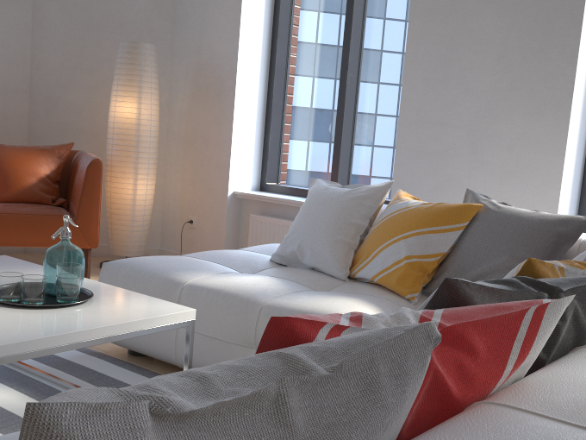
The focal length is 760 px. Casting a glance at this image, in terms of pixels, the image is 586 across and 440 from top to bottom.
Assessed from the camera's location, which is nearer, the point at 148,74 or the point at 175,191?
the point at 148,74

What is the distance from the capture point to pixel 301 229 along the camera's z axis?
3479 millimetres

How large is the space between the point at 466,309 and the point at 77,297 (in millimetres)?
1617

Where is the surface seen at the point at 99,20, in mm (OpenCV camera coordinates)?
(-1388, -1431, 5543)

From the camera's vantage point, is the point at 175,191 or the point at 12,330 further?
the point at 175,191

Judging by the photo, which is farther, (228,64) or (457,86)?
(228,64)

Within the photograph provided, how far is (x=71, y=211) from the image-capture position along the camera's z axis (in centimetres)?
466

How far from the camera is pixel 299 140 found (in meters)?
5.54

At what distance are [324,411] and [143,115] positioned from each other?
4.65 meters

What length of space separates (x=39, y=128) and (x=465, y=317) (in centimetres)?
503

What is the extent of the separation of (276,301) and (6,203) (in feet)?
8.00

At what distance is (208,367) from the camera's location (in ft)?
2.36

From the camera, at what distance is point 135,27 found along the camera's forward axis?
558 cm

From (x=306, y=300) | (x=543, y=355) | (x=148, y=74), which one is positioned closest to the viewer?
(x=543, y=355)

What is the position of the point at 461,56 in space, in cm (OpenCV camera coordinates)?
(93, -90, 425)

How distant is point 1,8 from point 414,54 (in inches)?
113

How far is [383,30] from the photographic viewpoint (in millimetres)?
5085

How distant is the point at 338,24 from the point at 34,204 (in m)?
2.35

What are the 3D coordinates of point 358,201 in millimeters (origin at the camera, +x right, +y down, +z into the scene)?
(289, -82, 3397)

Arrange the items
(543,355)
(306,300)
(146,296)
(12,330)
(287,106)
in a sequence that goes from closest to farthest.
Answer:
(543,355)
(12,330)
(146,296)
(306,300)
(287,106)

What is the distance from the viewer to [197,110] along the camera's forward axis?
5498 millimetres

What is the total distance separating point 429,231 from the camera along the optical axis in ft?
10.2

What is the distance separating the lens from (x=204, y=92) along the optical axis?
5450 millimetres
